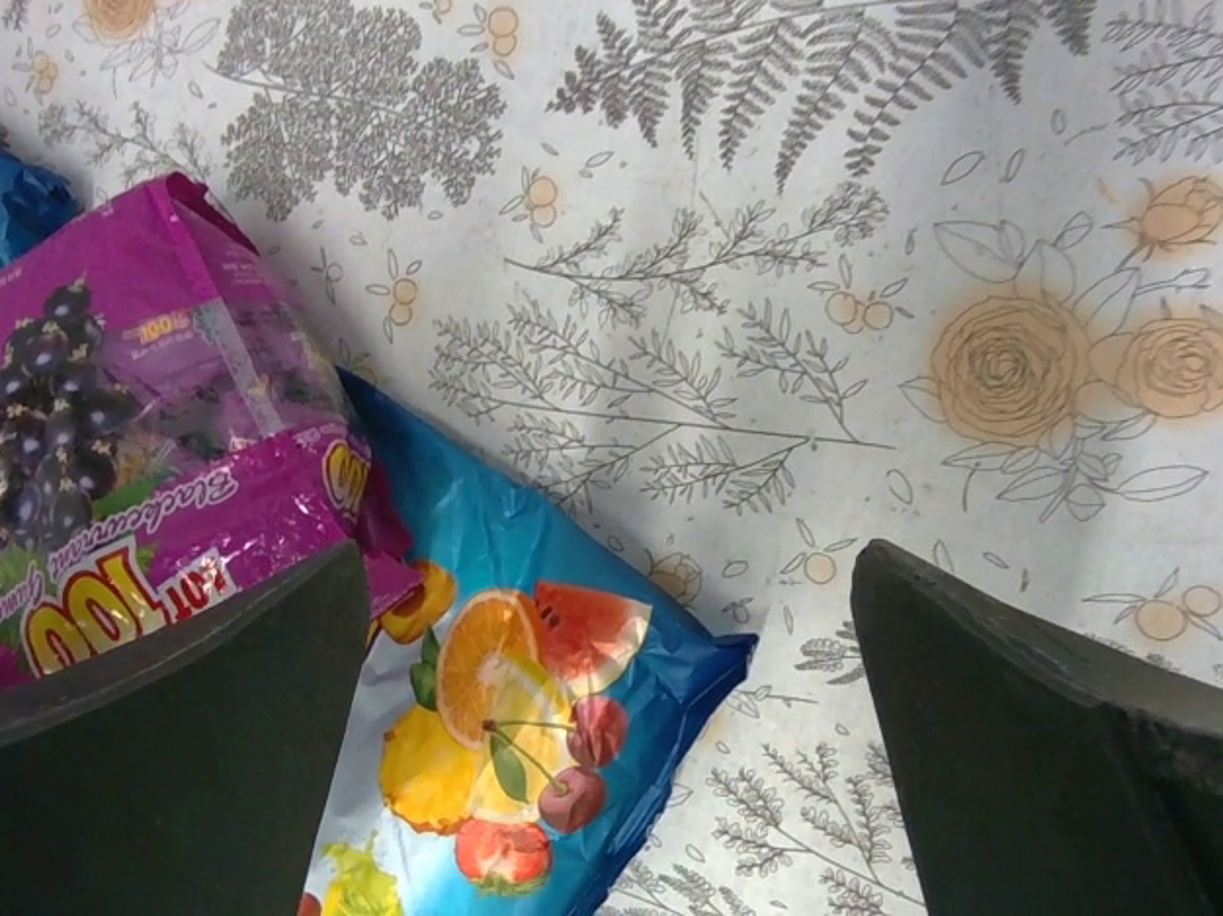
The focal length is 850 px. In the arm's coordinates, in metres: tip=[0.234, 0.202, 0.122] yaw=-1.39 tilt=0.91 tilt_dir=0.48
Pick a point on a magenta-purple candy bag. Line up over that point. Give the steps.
Magenta-purple candy bag: at (108, 448)
Where the gripper would land: (751, 510)
Offset right in the picture ≈ -0.160 m
Offset up in the picture ≈ 0.020 m
Picture right, in the arm's axes = (cos(yaw), sin(yaw)) = (cos(-1.39), sin(-1.39)) = (0.180, -0.984)
Picture up, in the arm's axes = (-sin(yaw), cos(yaw)) = (0.984, 0.180)
Move = offset right · picture right + offset up · picture up = -0.160 · (0.180, -0.984) + 0.020 · (0.984, 0.180) = (-0.009, 0.161) m
New position = tip + move = (0.234, 0.202) + (-0.009, 0.161) = (0.225, 0.363) m
Distance to move = √((-0.009)² + 0.161²) = 0.161 m
Lined up before moving (within 0.02 m)? 0.161 ≥ 0.02, so no
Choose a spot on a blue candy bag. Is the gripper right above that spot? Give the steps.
Blue candy bag: at (546, 682)
Where the gripper would land: (751, 510)
Offset right in the picture ≈ -0.053 m
Offset up in the picture ≈ -0.048 m
Picture right, in the arm's axes = (cos(yaw), sin(yaw)) = (cos(-1.39), sin(-1.39)) = (0.180, -0.984)
Picture up, in the arm's axes = (-sin(yaw), cos(yaw)) = (0.984, 0.180)
Move = offset right · picture right + offset up · picture up = -0.053 · (0.180, -0.984) + (-0.048) · (0.984, 0.180) = (-0.057, 0.044) m
New position = tip + move = (0.234, 0.202) + (-0.057, 0.044) = (0.177, 0.246) m
Distance to move = √((-0.057)² + 0.044²) = 0.072 m
Lined up (within 0.02 m)? 0.072 ≥ 0.02, so no
